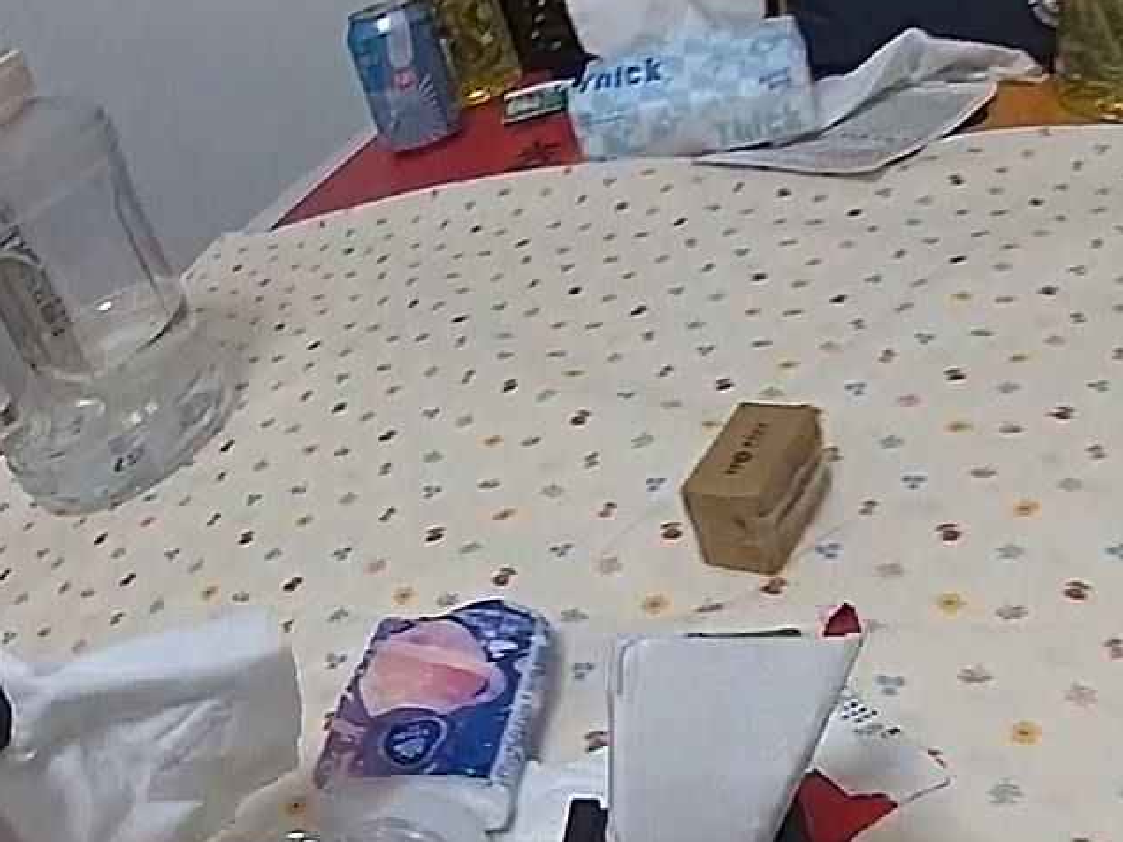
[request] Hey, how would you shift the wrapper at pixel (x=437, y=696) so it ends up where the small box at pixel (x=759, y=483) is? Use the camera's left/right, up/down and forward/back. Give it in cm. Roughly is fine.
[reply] right by 9, up by 6, forward by 2
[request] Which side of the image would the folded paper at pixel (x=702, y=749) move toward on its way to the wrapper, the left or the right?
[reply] left
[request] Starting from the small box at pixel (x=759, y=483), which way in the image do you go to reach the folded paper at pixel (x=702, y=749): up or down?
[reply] down
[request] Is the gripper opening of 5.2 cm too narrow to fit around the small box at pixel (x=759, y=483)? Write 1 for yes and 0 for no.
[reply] 0
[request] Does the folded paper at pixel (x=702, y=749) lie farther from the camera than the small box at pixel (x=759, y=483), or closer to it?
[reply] closer
